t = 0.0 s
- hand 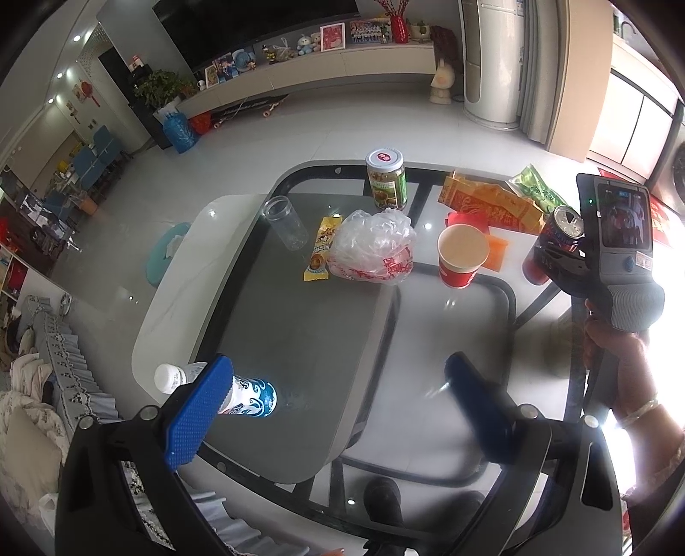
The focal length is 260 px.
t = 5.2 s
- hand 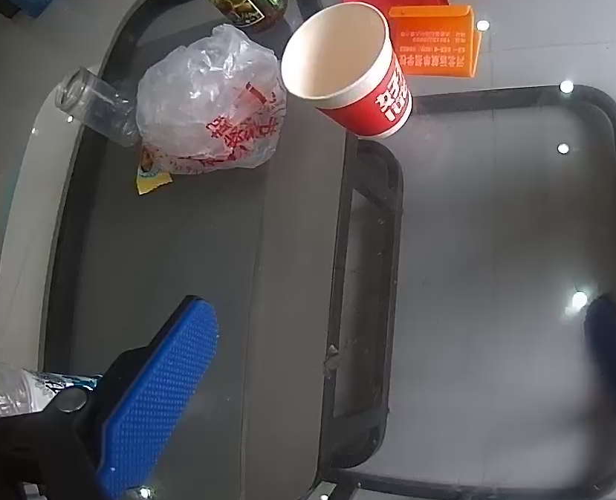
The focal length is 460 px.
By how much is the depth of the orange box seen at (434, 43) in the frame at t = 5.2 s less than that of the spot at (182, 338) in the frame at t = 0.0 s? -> 23 cm
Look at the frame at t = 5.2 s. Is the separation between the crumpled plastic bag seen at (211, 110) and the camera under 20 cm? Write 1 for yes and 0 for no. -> 0
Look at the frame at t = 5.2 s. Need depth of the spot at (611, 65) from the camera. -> about 63 cm
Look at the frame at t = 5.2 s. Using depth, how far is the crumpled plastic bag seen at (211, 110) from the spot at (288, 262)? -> about 18 cm
